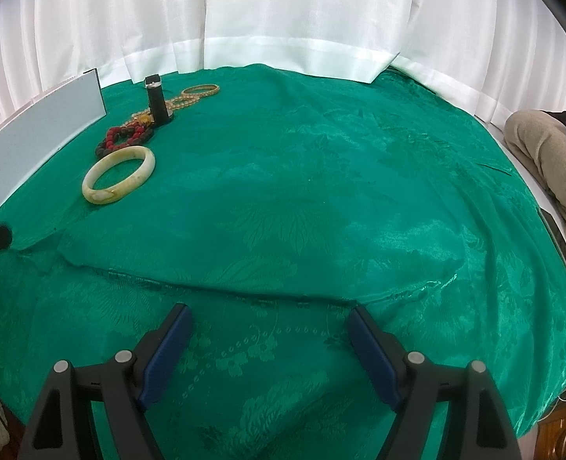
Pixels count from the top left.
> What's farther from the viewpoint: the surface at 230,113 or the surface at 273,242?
the surface at 230,113
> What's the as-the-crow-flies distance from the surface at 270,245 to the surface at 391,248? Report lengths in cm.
roughly 7.5 cm
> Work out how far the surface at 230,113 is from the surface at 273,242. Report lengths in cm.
roughly 20.9 cm
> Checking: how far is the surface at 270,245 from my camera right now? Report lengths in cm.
roughly 13.8 cm
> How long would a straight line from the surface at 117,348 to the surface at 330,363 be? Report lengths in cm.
roughly 10.6 cm
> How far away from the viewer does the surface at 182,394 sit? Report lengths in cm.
roughly 8.2 cm
